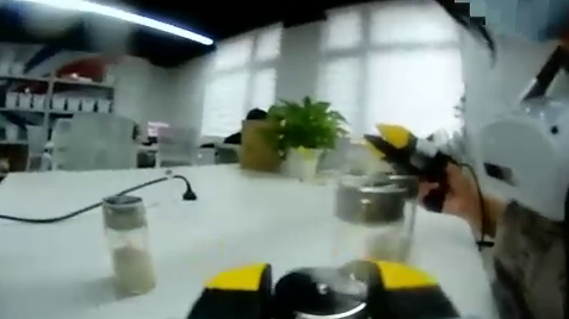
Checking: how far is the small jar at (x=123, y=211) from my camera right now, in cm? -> Roughly 16.1 cm from the viewpoint.
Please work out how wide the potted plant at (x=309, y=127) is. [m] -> Somewhere near 0.327 m.
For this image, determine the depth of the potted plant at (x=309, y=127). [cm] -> About 109.2 cm from the camera.
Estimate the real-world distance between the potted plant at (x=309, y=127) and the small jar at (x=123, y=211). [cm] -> Roughly 95.4 cm in a straight line.
